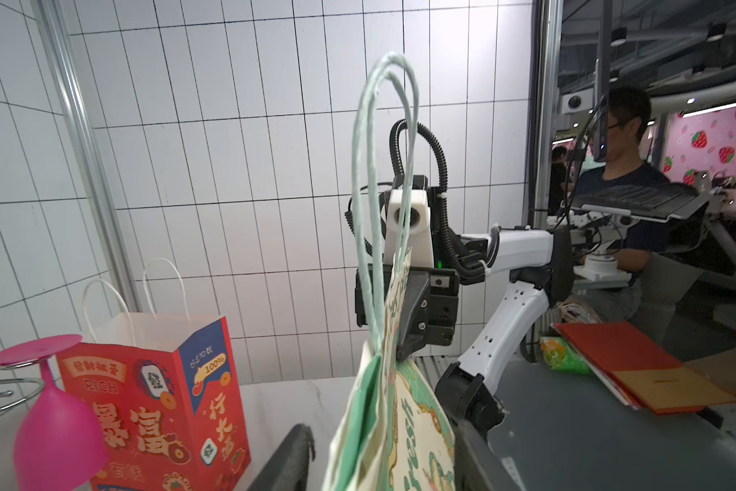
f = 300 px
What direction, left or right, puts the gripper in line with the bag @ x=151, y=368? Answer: Left.
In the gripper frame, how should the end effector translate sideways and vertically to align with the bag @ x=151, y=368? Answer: Left by 11.3 in, down by 7.8 in.
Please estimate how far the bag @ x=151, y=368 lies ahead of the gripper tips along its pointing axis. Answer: 9.0 in.
